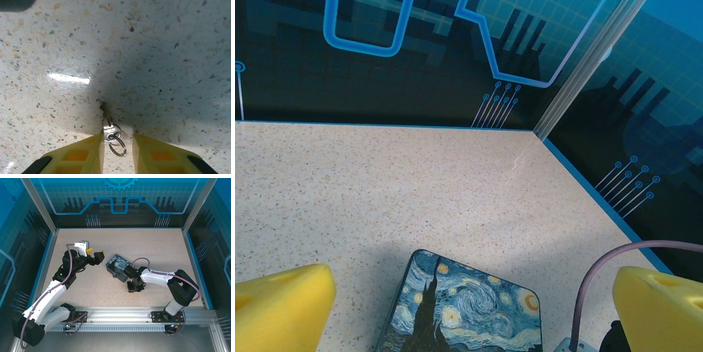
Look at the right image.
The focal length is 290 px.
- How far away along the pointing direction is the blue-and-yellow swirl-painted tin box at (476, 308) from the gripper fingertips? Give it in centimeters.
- 14.9 cm.
